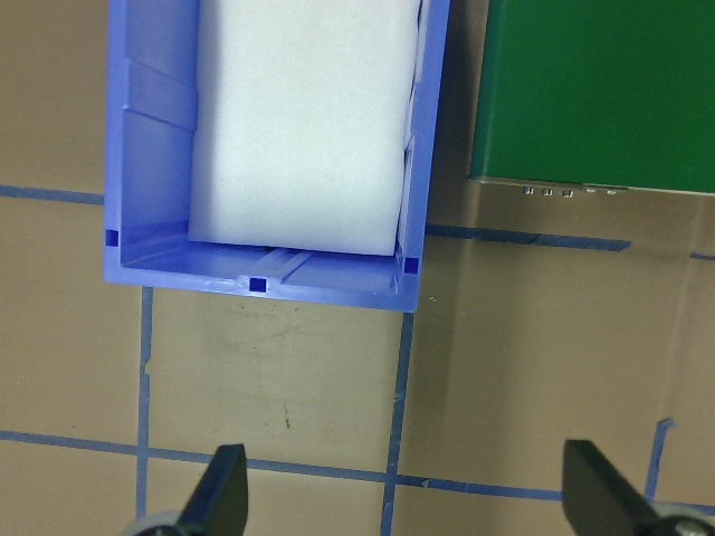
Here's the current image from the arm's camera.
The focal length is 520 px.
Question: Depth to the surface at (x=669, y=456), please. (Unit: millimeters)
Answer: 478 millimetres, roughly.

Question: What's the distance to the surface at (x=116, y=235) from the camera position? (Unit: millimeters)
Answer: I'd say 334 millimetres.

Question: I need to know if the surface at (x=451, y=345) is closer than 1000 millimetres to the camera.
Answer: yes

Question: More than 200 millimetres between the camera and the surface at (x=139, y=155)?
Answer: yes

